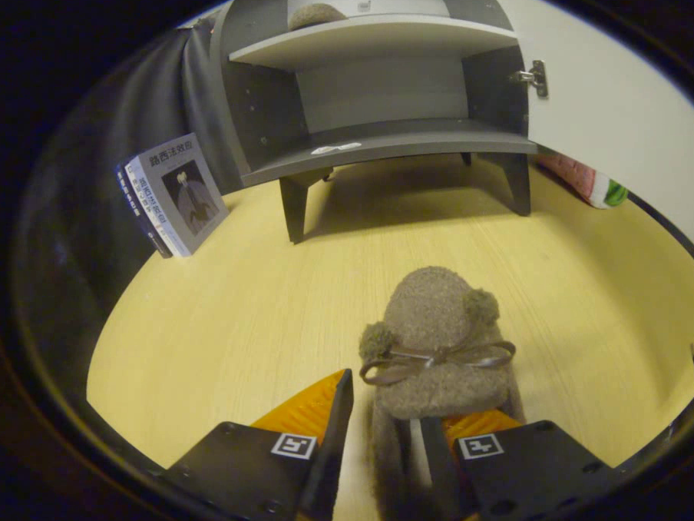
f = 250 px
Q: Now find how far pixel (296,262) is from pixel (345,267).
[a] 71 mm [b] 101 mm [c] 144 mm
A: a
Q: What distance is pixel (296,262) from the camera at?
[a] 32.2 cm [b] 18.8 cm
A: a
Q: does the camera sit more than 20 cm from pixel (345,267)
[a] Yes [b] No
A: a
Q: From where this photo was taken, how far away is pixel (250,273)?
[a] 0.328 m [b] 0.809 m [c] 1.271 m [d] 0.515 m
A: a
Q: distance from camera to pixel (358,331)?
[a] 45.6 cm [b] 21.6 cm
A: b
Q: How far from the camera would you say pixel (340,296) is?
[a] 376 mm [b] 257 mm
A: b
